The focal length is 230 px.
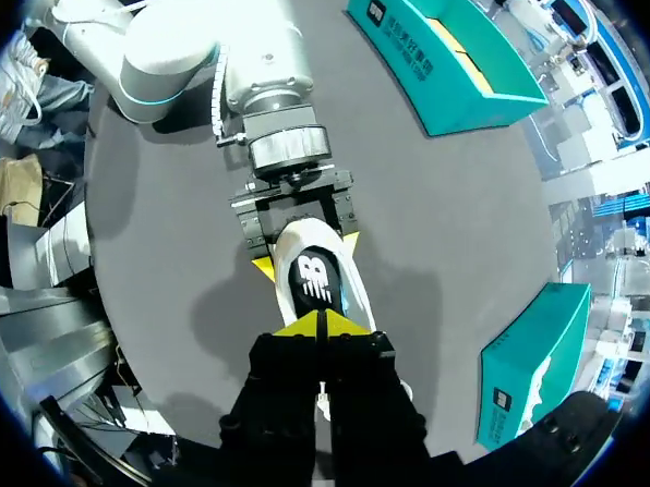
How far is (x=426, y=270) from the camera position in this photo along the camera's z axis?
1.059 feet

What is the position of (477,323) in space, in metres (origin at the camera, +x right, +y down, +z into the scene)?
(0.275, 0.149, 0.337)

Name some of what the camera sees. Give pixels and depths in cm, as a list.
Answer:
- insole (315, 277): 25.7 cm

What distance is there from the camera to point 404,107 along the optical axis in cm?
32.6

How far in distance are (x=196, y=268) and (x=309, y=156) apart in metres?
0.22

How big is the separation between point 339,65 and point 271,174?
0.29 meters

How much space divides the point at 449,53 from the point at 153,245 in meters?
0.49

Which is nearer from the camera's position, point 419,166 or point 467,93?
point 467,93

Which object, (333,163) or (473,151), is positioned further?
(473,151)

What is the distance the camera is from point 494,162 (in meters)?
0.35

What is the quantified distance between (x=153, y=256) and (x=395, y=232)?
0.35 metres

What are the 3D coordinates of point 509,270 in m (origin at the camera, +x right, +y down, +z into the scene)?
(0.368, 0.062, 0.351)

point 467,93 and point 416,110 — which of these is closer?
point 467,93

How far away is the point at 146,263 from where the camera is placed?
26.3cm

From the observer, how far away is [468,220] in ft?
1.10

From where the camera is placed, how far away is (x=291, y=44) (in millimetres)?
167

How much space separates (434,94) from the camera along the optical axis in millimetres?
269

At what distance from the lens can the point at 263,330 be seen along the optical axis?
28.7 cm
